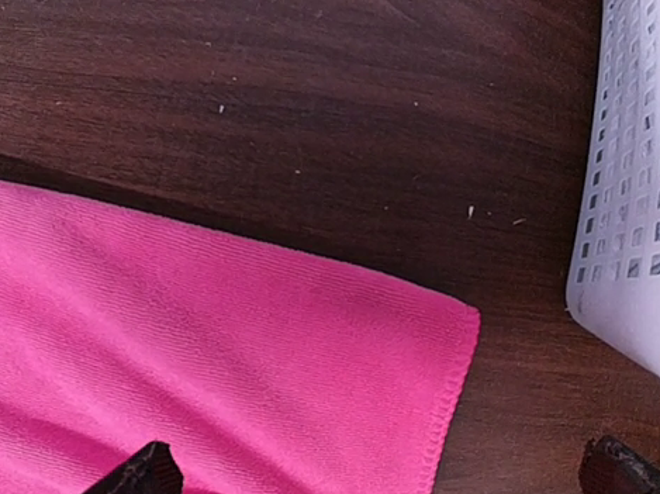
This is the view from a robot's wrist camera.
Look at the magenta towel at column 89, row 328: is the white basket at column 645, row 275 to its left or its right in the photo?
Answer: Right
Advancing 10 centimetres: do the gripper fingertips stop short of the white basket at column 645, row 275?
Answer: No
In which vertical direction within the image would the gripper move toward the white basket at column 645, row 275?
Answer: Up
